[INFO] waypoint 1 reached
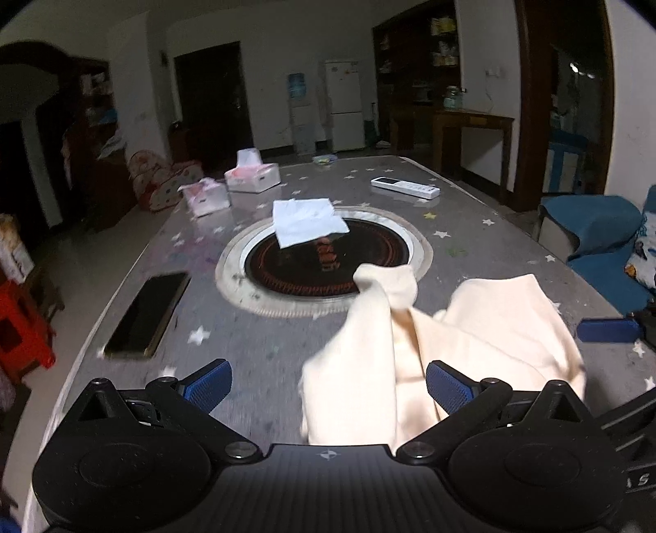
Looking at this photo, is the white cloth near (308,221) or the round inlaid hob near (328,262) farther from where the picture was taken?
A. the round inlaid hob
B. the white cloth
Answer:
B. the white cloth
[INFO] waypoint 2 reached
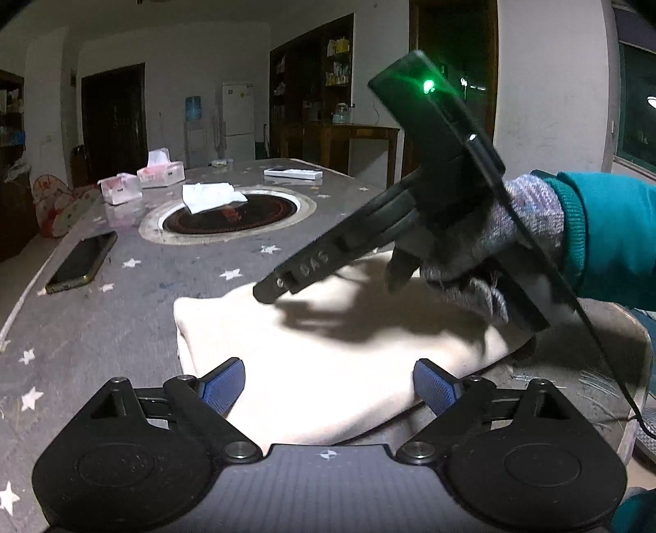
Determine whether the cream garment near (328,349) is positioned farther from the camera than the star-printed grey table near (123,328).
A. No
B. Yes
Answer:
A. No
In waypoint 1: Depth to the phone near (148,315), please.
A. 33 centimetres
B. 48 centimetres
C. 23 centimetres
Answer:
A. 33 centimetres
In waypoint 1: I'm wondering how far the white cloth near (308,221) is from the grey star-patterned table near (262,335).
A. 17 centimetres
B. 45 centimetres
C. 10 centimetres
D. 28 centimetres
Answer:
D. 28 centimetres
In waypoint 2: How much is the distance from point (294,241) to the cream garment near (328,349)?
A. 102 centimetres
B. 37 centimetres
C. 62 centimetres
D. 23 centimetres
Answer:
D. 23 centimetres
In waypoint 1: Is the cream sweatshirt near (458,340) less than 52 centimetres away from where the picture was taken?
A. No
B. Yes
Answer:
B. Yes
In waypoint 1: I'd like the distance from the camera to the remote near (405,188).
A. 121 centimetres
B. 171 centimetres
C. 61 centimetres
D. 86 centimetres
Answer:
C. 61 centimetres
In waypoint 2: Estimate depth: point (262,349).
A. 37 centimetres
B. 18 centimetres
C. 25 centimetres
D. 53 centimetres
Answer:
B. 18 centimetres
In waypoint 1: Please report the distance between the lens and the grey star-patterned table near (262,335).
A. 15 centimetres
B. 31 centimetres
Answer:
B. 31 centimetres
